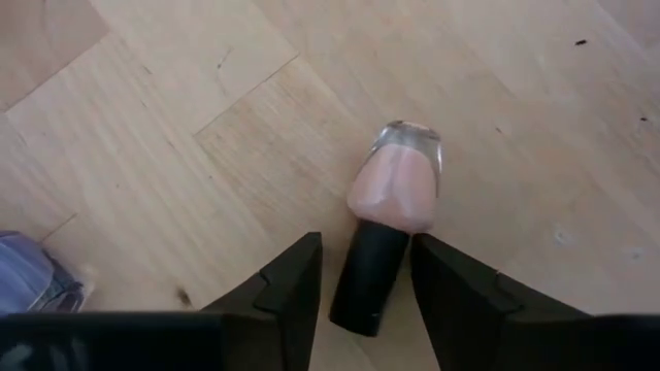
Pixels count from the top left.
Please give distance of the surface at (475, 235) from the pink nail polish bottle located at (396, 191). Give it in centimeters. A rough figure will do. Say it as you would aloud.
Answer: Three centimetres
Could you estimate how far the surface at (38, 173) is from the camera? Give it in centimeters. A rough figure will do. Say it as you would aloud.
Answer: Ten centimetres
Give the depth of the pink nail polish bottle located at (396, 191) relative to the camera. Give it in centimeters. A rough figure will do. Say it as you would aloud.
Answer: Eight centimetres
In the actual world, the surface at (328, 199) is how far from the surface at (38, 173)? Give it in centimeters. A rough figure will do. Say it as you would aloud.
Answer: Eight centimetres
